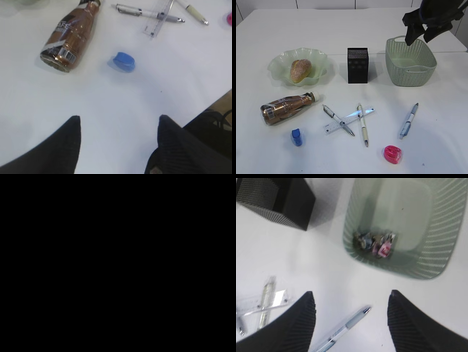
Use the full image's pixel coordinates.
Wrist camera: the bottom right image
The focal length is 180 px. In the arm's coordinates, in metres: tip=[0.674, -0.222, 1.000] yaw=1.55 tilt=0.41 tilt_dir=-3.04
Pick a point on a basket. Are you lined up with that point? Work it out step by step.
Basket: at (399, 224)
Going straight down, the gripper lands at: (354, 269)
Gap right in the picture ≈ 0.082 m
Gap up in the picture ≈ 0.082 m
Picture right, in the arm's axes = (cos(yaw), sin(yaw)) = (cos(1.55), sin(1.55)) = (0.021, 1.000)
Picture up, in the arm's axes = (-sin(yaw), cos(yaw)) = (-1.000, 0.021)
Move = gap right · picture right + gap up · picture up = 0.082 · (0.021, 1.000) + 0.082 · (-1.000, 0.021) = (-0.080, 0.084) m
Goal = tip + move = (0.674, -0.222) + (-0.080, 0.084) = (0.594, -0.138) m
Length of the move = √((-0.080)² + 0.084²) = 0.116 m
Lined up (within 0.02 m)? 0.116 ≥ 0.02, so no
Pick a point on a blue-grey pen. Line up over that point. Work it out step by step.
Blue-grey pen: at (344, 326)
Going straight down, the gripper lands at: (354, 269)
Gap right in the picture ≈ -0.017 m
Gap up in the picture ≈ -0.100 m
Picture right, in the arm's axes = (cos(yaw), sin(yaw)) = (cos(1.55), sin(1.55)) = (0.021, 1.000)
Picture up, in the arm's axes = (-sin(yaw), cos(yaw)) = (-1.000, 0.021)
Move = gap right · picture right + gap up · picture up = -0.017 · (0.021, 1.000) + (-0.100) · (-1.000, 0.021) = (0.100, -0.019) m
Goal = tip + move = (0.674, -0.222) + (0.100, -0.019) = (0.774, -0.241) m
Length of the move = √(0.100² + (-0.019)²) = 0.102 m
Lined up already (within 0.02 m)? 0.102 ≥ 0.02, so no
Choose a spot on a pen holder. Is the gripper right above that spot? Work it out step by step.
Pen holder: at (276, 200)
Going straight down, the gripper lands at: (354, 269)
Gap right in the picture ≈ -0.147 m
Gap up in the picture ≈ 0.130 m
Picture right, in the arm's axes = (cos(yaw), sin(yaw)) = (cos(1.55), sin(1.55)) = (0.021, 1.000)
Picture up, in the arm's axes = (-sin(yaw), cos(yaw)) = (-1.000, 0.021)
Move = gap right · picture right + gap up · picture up = -0.147 · (0.021, 1.000) + 0.130 · (-1.000, 0.021) = (-0.133, -0.144) m
Goal = tip + move = (0.674, -0.222) + (-0.133, -0.144) = (0.541, -0.366) m
Length of the move = √((-0.133)² + (-0.144)²) = 0.196 m
Lined up (within 0.02 m)? 0.196 ≥ 0.02, so no
